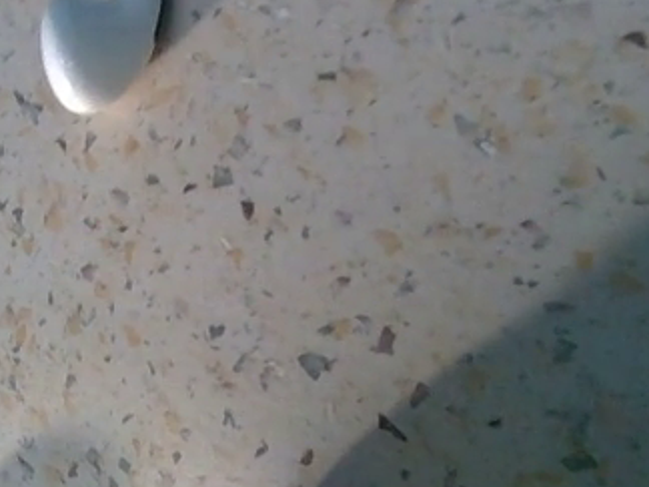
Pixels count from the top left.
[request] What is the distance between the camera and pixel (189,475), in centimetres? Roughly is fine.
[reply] approx. 10 cm
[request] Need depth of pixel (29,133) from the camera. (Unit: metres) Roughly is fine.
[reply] approx. 0.12 m
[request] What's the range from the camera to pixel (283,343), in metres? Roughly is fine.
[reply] approx. 0.10 m
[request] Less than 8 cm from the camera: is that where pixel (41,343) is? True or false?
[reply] false
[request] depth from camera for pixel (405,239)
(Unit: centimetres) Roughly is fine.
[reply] approx. 9 cm
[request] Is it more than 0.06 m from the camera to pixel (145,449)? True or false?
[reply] true
